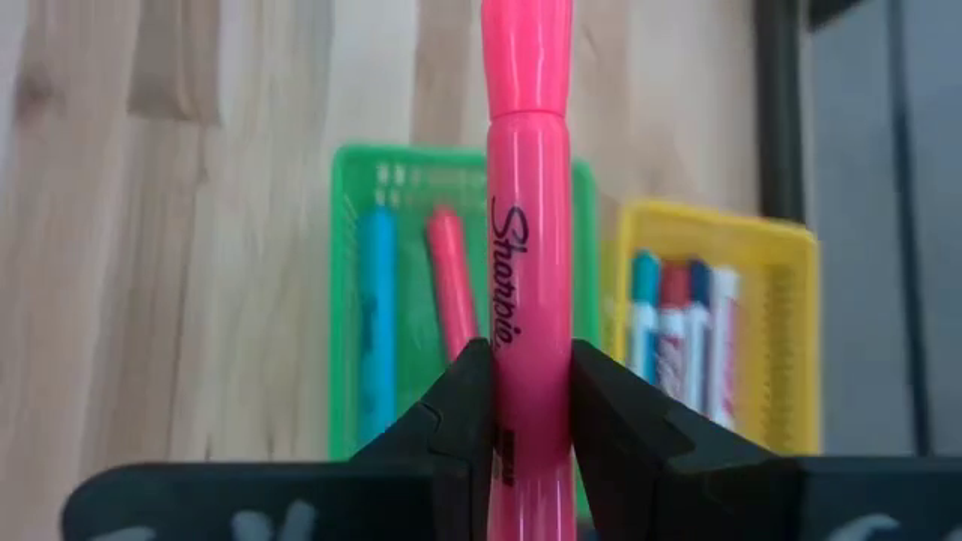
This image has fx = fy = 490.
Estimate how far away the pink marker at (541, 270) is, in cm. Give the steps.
Real size ≈ 1.5 cm
Edge pixels: (492, 270), (570, 270)
Size in the image = 570 − 492 = 78 px
Distance = focal length × real size / size in the image = 490 × 1.5 / 78 = 9.4 cm
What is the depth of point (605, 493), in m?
0.079
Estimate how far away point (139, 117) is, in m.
0.225
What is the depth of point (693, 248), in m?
0.263
